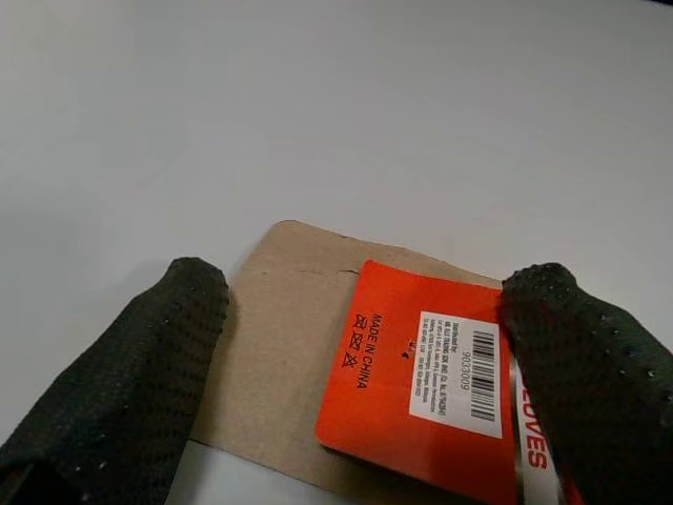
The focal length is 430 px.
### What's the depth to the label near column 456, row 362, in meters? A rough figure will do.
Roughly 0.10 meters from the viewpoint.

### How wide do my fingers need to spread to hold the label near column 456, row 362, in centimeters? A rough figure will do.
Just about 2 centimeters.

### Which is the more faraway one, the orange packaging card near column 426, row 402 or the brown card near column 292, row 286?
The brown card, by depth.

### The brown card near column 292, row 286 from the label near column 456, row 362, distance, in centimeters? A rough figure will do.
The distance is about 5 centimeters.

